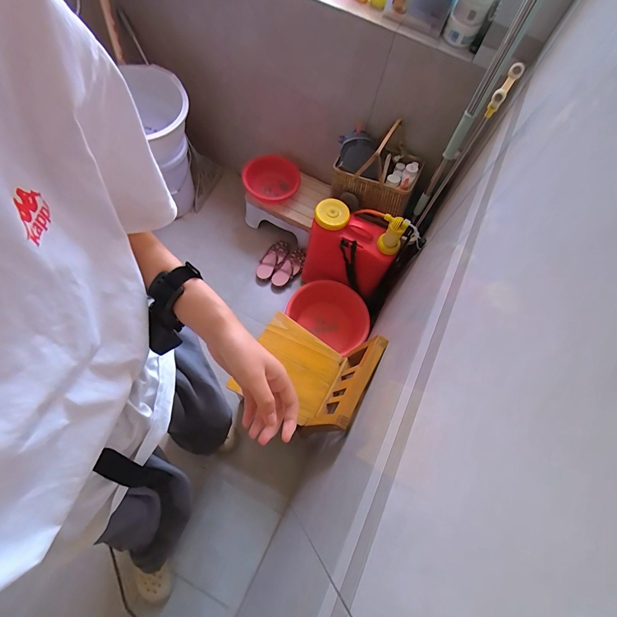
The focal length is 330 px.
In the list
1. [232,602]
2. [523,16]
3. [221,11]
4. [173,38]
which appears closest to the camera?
[523,16]

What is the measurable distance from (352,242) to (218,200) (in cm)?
89.4

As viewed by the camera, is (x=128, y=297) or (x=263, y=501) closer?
(x=128, y=297)

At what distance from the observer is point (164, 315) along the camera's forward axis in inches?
14.34

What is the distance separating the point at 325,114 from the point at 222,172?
722mm

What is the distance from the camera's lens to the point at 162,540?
3.221ft

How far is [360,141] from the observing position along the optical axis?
3.728 feet

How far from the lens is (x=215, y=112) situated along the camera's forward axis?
1598 millimetres

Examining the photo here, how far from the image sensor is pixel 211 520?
1152 mm

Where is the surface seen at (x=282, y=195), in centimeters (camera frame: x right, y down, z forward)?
(-12.1, -52.0, 153.9)

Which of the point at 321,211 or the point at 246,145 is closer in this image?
the point at 321,211

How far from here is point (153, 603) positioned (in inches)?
40.78

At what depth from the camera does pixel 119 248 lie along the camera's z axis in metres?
0.332

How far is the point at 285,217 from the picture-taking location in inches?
58.71

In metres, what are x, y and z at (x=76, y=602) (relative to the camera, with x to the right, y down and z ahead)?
(-0.714, 0.905, 1.028)

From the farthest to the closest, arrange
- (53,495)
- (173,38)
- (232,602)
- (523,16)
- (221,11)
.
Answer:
(173,38) → (221,11) → (232,602) → (523,16) → (53,495)

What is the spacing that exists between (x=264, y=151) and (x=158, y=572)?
5.591ft

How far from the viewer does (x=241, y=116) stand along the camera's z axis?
1.534 m

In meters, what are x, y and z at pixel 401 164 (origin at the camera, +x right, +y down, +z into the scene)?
(0.348, -0.539, 1.255)

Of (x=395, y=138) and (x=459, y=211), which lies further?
(x=395, y=138)

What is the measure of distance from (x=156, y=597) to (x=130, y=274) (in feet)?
3.924

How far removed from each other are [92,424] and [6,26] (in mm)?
307

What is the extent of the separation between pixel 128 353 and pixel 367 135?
3.839 ft
